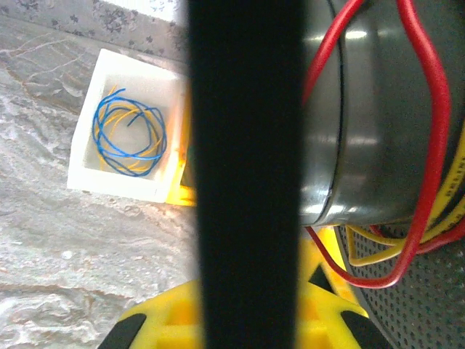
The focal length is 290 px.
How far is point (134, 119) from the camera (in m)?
0.433
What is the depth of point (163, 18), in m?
0.461
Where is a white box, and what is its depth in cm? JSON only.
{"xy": [158, 87], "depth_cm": 42.1}
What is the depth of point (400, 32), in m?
0.068
